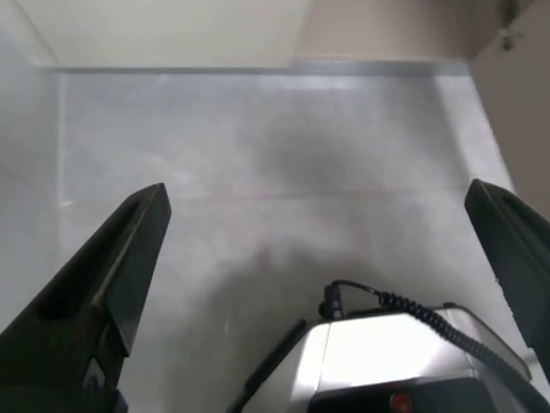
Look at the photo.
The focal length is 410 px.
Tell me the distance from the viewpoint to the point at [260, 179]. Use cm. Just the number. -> 82.4
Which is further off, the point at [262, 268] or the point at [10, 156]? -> point at [262, 268]
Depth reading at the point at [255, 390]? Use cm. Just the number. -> 53.7
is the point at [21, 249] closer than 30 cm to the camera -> no
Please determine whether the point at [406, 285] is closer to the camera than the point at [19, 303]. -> no
